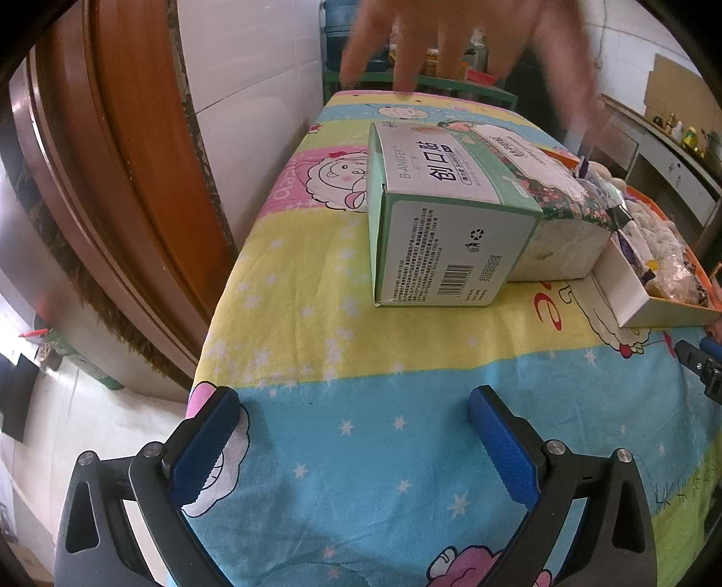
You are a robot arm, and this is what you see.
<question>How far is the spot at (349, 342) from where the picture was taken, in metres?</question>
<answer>0.131 m or so.</answer>
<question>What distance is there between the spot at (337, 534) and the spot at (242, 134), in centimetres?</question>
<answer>I'd say 38.2 cm.</answer>
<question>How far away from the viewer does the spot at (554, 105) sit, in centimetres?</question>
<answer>The depth is 141.5 cm.</answer>
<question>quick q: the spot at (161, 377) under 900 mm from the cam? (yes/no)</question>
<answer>yes</answer>
